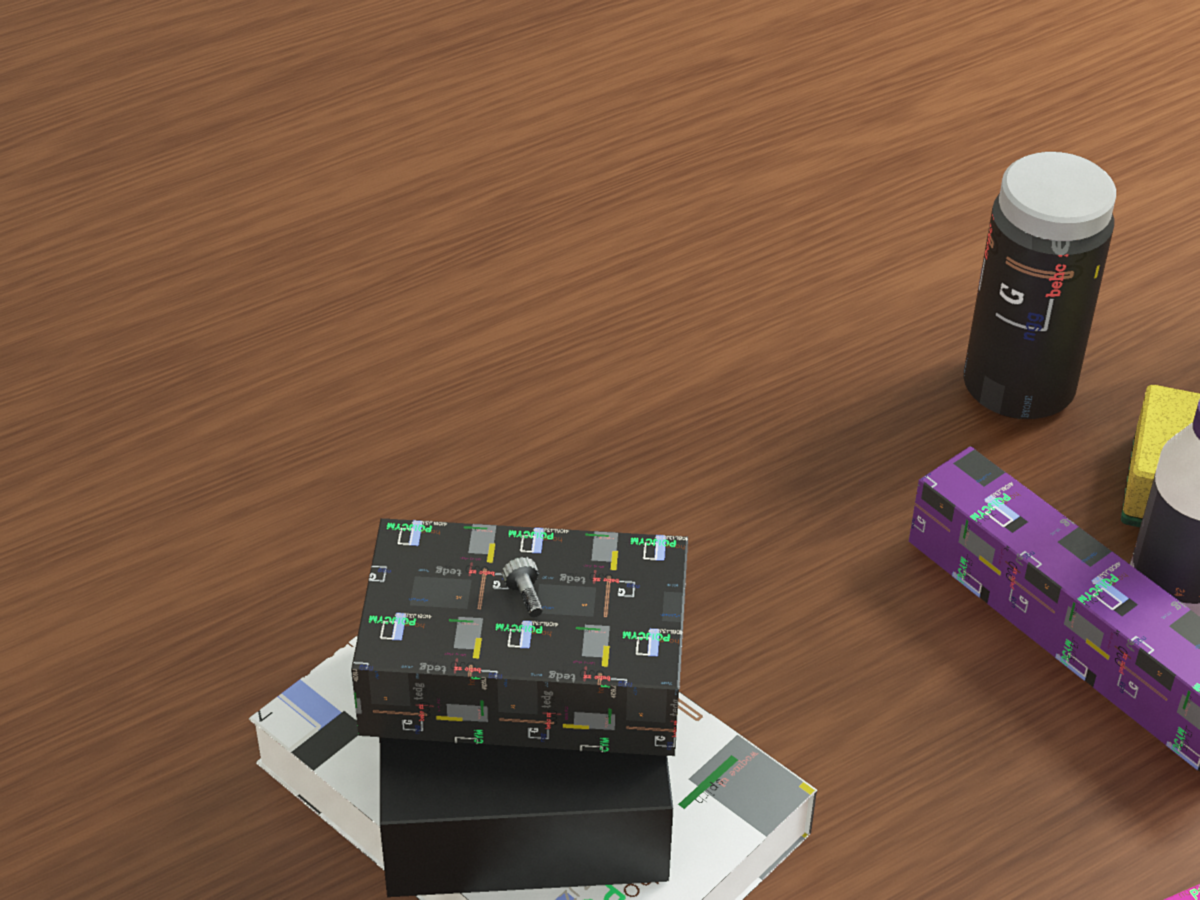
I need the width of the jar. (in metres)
0.060
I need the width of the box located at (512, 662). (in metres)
0.092
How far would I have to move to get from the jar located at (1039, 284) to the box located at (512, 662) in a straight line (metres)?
0.373
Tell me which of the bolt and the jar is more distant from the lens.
jar
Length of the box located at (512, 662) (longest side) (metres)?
0.130
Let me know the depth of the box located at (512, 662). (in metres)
0.867
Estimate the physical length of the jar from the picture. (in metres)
0.144
